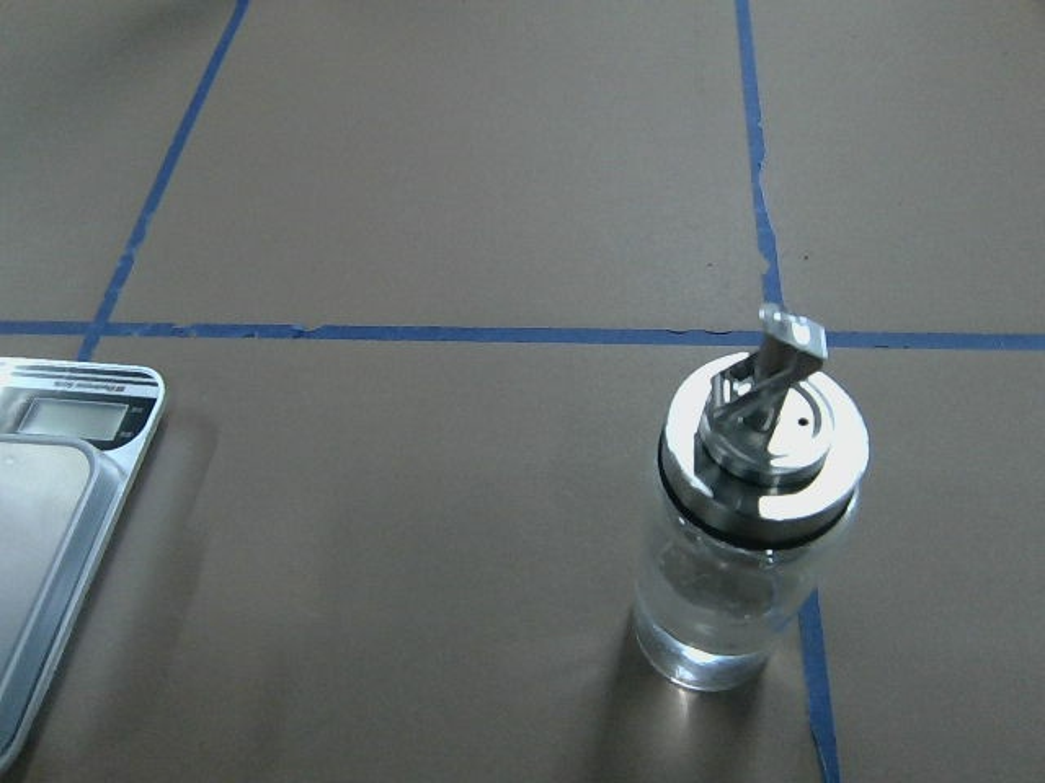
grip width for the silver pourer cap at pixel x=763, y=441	5.2 cm
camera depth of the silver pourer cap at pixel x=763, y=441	18.7 cm
